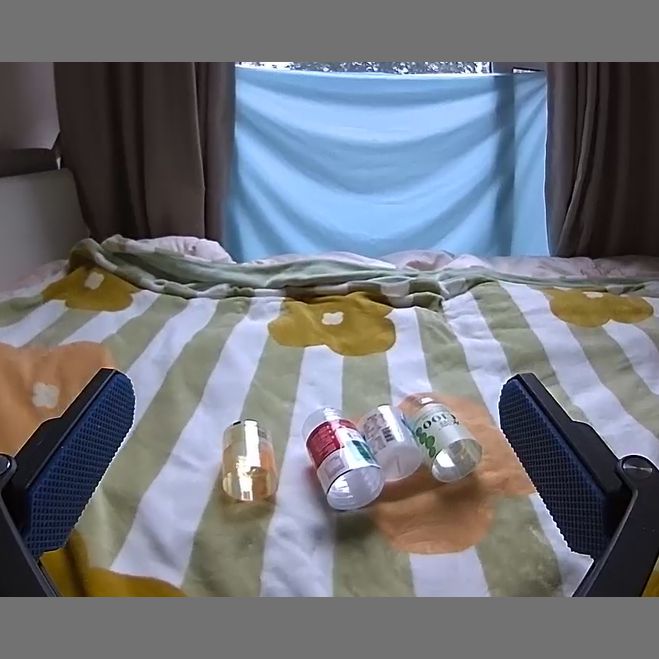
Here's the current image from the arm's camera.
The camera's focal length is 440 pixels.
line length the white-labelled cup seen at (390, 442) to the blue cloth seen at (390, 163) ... 41.6 in
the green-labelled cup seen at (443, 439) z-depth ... 18.4 in
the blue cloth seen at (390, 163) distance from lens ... 51.1 in
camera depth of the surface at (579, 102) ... 40.5 in
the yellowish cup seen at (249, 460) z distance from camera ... 17.6 in
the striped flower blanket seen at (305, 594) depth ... 13.3 in
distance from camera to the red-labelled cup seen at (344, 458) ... 17.2 in
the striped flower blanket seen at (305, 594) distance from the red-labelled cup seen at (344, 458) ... 5.9 in
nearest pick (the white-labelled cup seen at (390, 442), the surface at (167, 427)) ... The white-labelled cup seen at (390, 442)
